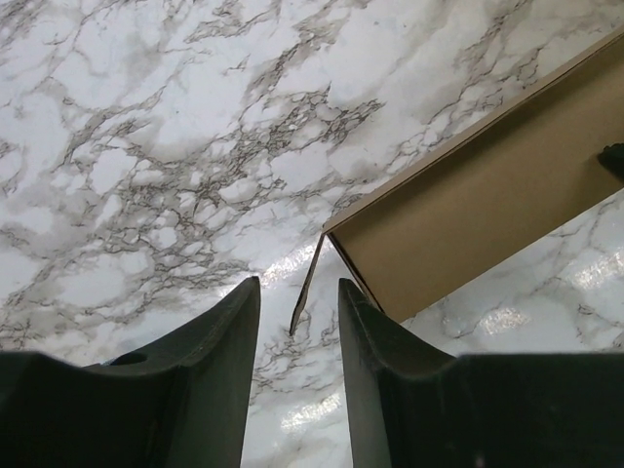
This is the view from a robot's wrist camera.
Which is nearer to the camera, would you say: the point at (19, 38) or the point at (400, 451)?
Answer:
Going with the point at (400, 451).
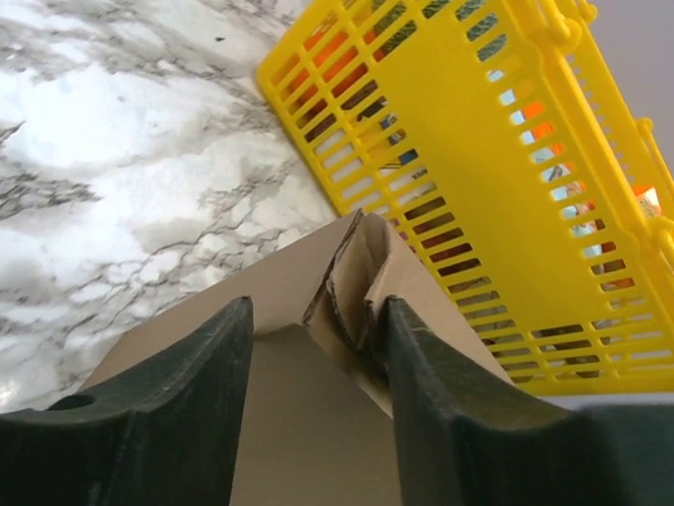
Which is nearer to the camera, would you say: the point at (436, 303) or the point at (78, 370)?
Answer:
Going with the point at (436, 303).
